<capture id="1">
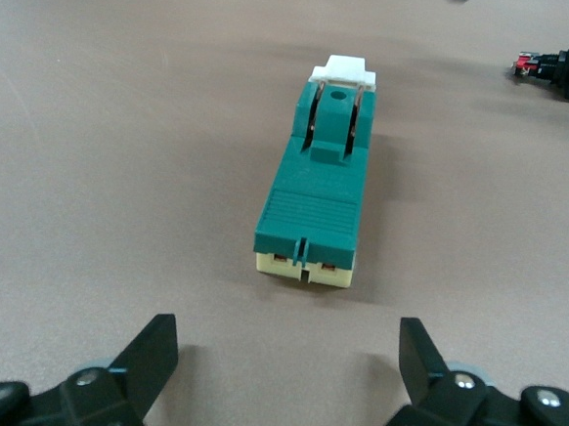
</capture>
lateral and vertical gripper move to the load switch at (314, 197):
right by 1.1 centimetres / up by 6.1 centimetres
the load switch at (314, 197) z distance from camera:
17.5 centimetres
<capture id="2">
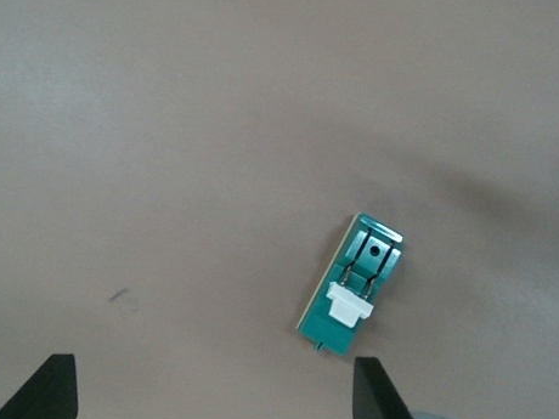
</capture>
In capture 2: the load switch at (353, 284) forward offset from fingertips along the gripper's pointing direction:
23.8 centimetres
